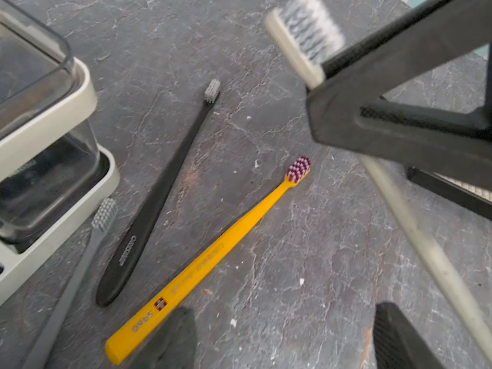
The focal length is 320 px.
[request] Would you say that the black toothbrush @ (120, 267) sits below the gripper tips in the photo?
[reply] No.
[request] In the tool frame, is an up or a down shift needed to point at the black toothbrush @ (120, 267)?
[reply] Down.
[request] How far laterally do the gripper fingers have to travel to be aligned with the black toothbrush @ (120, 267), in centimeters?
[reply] 10.2 cm left.
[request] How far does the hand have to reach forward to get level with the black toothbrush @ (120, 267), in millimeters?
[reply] 84 mm.
